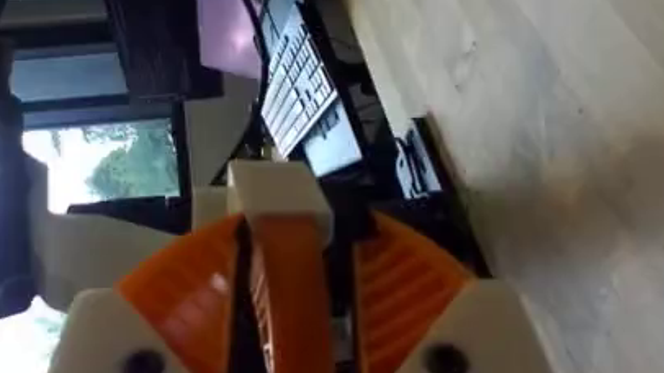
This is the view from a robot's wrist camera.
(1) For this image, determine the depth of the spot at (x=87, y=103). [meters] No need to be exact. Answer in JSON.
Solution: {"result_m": 3.36}
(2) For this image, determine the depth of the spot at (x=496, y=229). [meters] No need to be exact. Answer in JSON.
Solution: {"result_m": 0.40}
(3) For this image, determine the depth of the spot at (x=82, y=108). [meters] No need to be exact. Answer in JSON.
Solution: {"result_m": 3.36}
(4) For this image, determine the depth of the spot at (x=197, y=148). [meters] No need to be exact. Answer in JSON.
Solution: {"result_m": 2.85}
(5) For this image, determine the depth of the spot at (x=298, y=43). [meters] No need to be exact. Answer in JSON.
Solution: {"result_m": 0.82}
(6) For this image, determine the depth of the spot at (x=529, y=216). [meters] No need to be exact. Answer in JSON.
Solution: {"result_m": 0.37}
